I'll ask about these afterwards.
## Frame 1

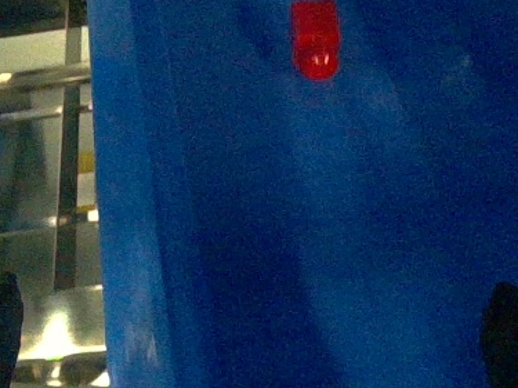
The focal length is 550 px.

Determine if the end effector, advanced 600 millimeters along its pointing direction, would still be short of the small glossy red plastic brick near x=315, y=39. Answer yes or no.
no

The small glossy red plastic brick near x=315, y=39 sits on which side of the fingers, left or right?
right

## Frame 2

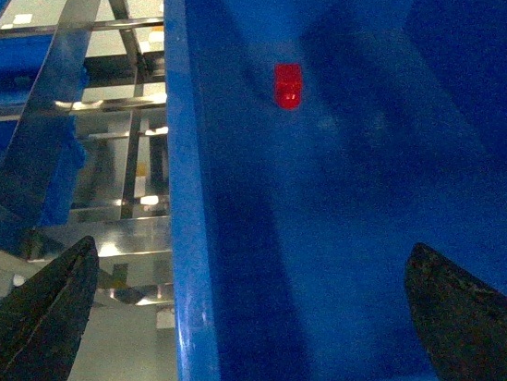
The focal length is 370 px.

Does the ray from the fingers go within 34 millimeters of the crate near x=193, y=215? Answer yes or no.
no

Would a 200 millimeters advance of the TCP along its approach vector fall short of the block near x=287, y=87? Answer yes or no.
yes

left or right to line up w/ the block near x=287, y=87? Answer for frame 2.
right

